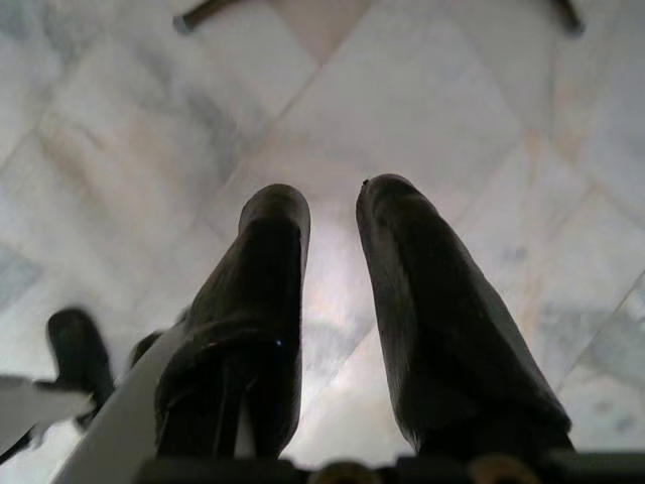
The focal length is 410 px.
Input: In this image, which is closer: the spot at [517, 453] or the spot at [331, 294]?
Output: the spot at [517, 453]
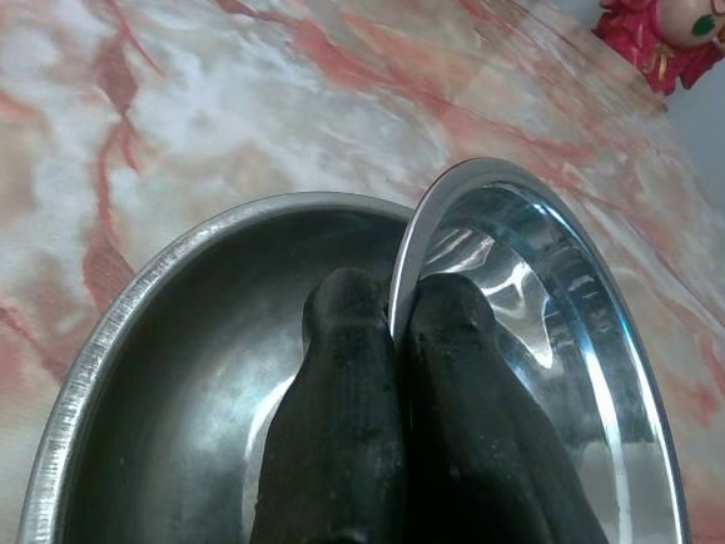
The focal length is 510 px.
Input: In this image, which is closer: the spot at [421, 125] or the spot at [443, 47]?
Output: the spot at [421, 125]
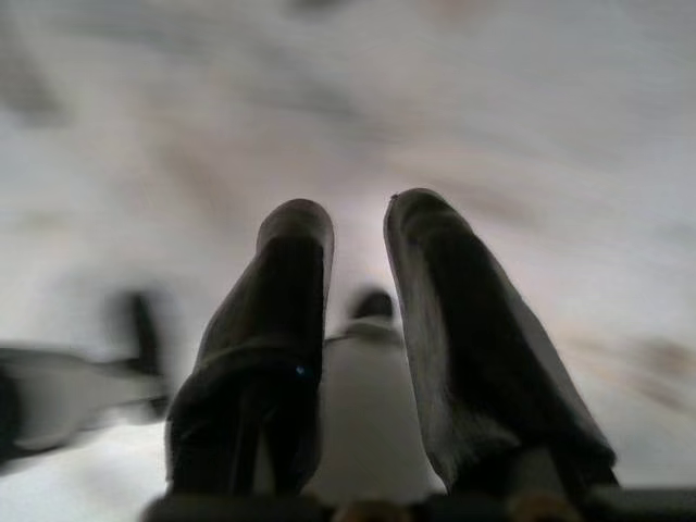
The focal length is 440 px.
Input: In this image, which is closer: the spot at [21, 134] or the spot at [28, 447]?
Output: the spot at [28, 447]
